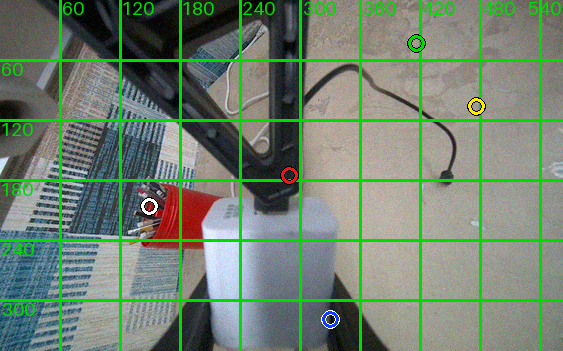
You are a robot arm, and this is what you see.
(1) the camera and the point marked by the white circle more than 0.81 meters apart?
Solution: nope
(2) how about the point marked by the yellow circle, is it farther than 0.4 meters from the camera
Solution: nope
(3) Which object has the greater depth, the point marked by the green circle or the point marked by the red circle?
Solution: the point marked by the green circle
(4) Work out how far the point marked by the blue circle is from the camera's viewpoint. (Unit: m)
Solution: about 0.075 meters
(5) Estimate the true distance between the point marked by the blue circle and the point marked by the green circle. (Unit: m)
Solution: about 0.324 meters
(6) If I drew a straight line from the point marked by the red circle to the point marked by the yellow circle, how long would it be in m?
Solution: about 0.251 meters
